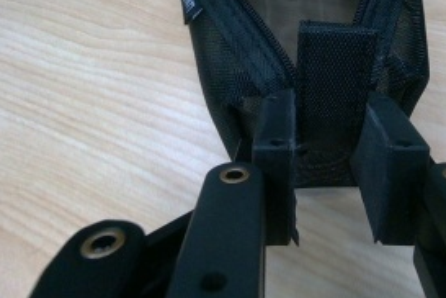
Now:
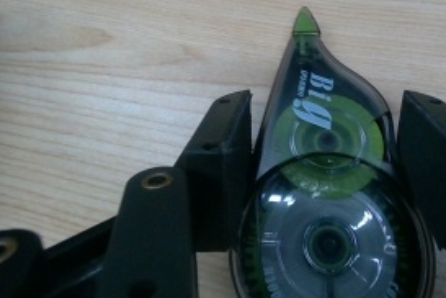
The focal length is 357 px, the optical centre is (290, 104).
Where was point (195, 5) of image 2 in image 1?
out of view
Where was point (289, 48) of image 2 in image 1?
out of view
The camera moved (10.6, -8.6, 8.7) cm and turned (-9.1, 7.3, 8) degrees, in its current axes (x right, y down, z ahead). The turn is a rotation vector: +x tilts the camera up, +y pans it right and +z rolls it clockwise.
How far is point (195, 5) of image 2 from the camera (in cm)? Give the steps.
In image 1: out of view, so can't triangulate
Estimated depth ≈ 14.4 cm
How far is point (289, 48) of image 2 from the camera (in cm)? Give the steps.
In image 1: out of view, so can't triangulate
Estimated depth ≈ 10.0 cm
